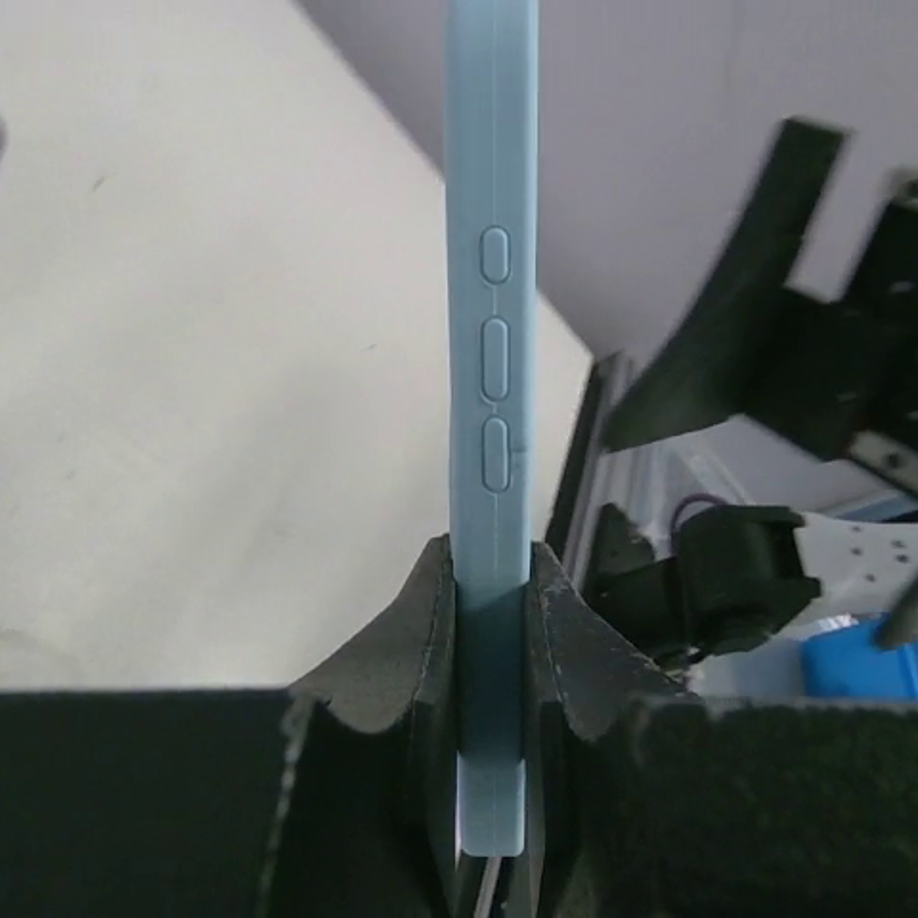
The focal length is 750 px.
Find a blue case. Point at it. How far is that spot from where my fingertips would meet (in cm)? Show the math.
Where the fingertips would meet: pixel (495, 557), depth ≈ 14.9 cm
Blue case: pixel (492, 33), depth ≈ 9.6 cm
Ahead = object depth - fingertip depth = 9.6 - 14.9 = -5.3 cm
Right of the fingertips ≈ 0.0 cm
Down from the fingertips ≈ -7.4 cm
Distance = √(ahead² + right² + down²) = √((-5.3)² + 0.0² + (-7.4)²) = 9.1 cm
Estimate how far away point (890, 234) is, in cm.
24.0
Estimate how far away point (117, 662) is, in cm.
29.7
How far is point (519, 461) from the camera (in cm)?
11.4
